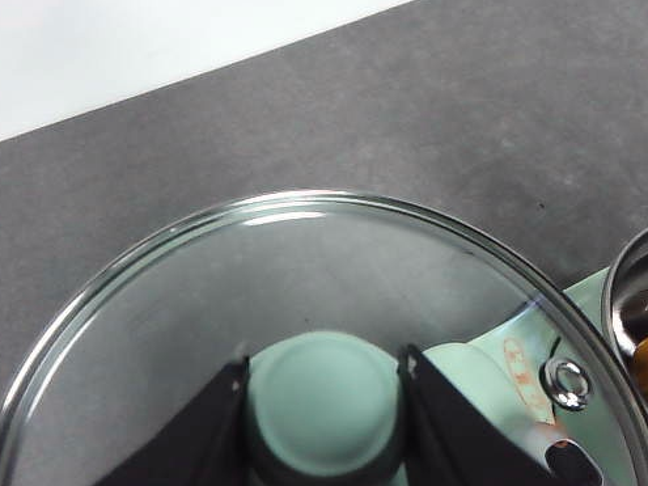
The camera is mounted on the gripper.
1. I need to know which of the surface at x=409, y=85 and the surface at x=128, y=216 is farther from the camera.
surface at x=409, y=85
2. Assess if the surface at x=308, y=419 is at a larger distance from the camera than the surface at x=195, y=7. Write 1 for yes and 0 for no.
0
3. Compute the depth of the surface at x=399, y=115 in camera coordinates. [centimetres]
55.8
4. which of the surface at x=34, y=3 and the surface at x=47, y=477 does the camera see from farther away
surface at x=34, y=3
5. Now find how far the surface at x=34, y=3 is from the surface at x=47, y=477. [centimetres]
42.5
